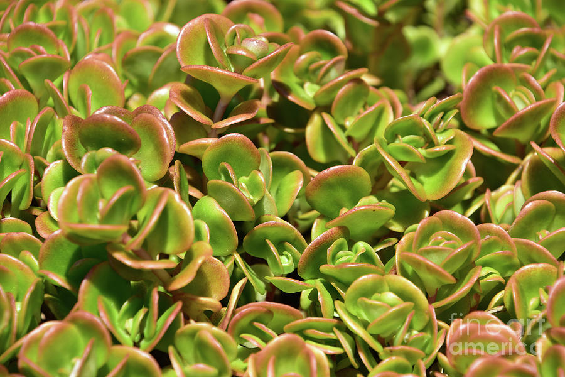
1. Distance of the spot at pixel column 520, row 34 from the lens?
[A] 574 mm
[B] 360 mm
B
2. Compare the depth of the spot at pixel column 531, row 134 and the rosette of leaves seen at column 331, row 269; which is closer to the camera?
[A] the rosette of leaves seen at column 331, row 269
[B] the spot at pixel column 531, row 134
A
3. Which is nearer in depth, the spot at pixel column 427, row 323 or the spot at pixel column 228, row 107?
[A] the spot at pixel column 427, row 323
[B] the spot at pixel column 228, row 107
A
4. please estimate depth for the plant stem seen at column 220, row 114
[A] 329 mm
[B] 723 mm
A
